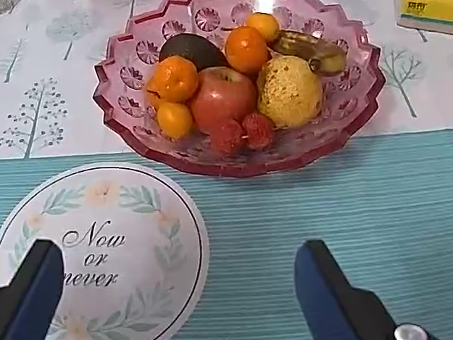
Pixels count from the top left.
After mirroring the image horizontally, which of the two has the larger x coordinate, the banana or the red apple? The red apple
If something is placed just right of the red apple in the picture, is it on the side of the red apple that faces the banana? Yes
